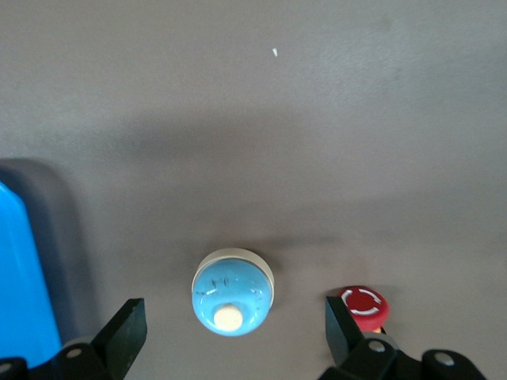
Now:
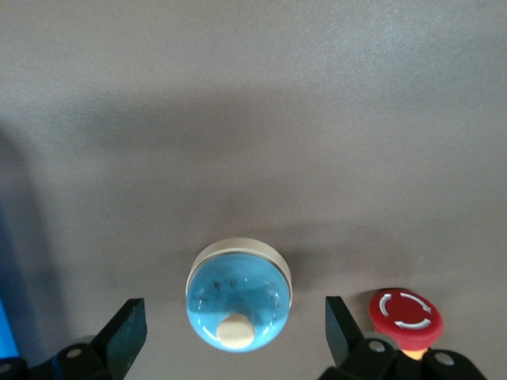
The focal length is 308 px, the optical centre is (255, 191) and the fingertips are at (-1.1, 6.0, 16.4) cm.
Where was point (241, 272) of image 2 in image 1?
[233, 273]
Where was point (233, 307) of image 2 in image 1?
[226, 300]
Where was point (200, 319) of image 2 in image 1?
[202, 310]
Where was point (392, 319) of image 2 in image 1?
[349, 309]
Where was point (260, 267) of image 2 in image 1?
[247, 270]
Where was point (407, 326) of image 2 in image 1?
[360, 313]
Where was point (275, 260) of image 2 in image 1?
[260, 264]
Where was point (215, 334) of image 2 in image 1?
[213, 321]
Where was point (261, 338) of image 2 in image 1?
[249, 324]
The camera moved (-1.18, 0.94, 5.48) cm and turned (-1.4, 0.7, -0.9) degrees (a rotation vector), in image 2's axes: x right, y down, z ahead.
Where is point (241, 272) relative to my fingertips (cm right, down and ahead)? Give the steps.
Same point in image 1: (233, 273)
Lens distortion: small
Without the rotation = (233, 273) rotated by (1.4, -0.7, 0.9) degrees = (228, 265)
Disparity in x = 228 − 241 = -13 px
Pixels from centre = 228 − 255 = -27 px
Depth = (focal length × move right − pixels from centre × move ahead) / disparity = (308 × (-1.18) − (-27) × 5.48) / (-13) = (-363.44 − (-147.96)) / (-13) = -215.48 / (-13) = 16.6 cm
Right of the camera = (x − centre x) × depth / focal length = (241 − 255) × 16.6 / 308 = -0.8 cm
Down from the camera = (y − centre y) × depth / focal length = (272 − 191) × 16.6 / 308 = 4.4 cm
Offset = (right, down, depth) − fingertips = (-0.8, 4.4, 16.6) − (-1.1, 6.0, 16.4) = (0.3, -1.6, 0.2) cm
Is that point where the fingertips would close? maybe
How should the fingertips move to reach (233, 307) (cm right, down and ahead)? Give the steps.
Same point in image 1: (226, 300)
Lens distortion: small
Without the rotation = (226, 300) rotated by (1.4, -0.7, 0.9) degrees = (221, 291)
Disparity in y = 291 − 307 = -16 px
Pixels from centre = 291 − 191 = 100 px
Depth = (focal length × move down − pixels from centre × move ahead) / disparity = (308 × 0.94 − 100 × 5.48) / (-16) = (289.52 − 548) / (-16) = -258.48 / (-16) = 16.2 cm
Right of the camera = (x − centre x) × depth / focal length = (233 − 255) × 16.2 / 308 = -1.2 cm
Down from the camera = (y − centre y) × depth / focal length = (307 − 191) × 16.2 / 308 = 6.1 cm
Offset = (right, down, depth) − fingertips = (-1.2, 6.1, 16.2) − (-1.1, 6.0, 16.4) = (-0.1, 0.1, -0.2) cm
Is that point where the fingertips would close? yes
